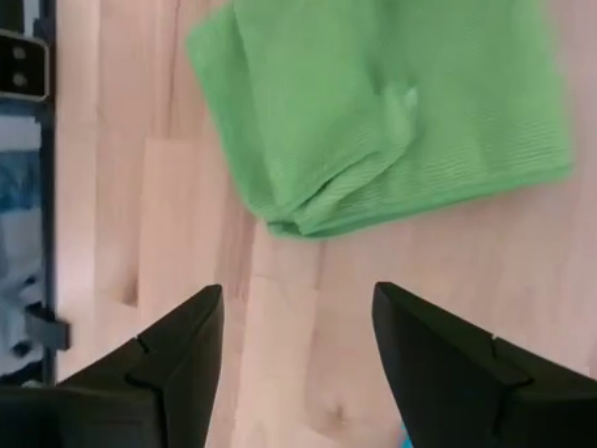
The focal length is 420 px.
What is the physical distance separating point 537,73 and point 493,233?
7.7cm

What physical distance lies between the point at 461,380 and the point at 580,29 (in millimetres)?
197

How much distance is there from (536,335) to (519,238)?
0.05 metres

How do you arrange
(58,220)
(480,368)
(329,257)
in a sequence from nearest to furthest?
(480,368), (329,257), (58,220)

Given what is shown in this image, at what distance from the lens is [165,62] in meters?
0.27

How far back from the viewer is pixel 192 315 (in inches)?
3.24

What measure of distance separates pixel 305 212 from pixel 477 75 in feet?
0.35

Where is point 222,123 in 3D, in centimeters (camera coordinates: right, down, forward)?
(-4.7, -6.2, 25.7)

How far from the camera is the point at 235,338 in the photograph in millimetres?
290

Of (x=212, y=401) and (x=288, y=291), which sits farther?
(x=288, y=291)

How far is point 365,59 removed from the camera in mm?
230

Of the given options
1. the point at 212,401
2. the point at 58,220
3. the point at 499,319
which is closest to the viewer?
the point at 212,401

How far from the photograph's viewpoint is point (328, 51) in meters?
0.23

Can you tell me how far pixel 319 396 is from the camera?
27.6 cm

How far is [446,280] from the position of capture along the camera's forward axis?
0.24 meters

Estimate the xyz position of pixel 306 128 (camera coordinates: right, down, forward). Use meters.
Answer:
(0.003, -0.050, 0.226)

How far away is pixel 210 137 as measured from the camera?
0.27 m

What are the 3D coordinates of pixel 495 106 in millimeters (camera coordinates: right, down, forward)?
(95, -57, 215)

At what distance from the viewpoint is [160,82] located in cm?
27.7

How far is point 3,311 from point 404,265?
5.629 ft

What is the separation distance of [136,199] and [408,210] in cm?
19.1

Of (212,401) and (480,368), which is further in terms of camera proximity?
(212,401)

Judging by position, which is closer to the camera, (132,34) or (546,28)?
(546,28)
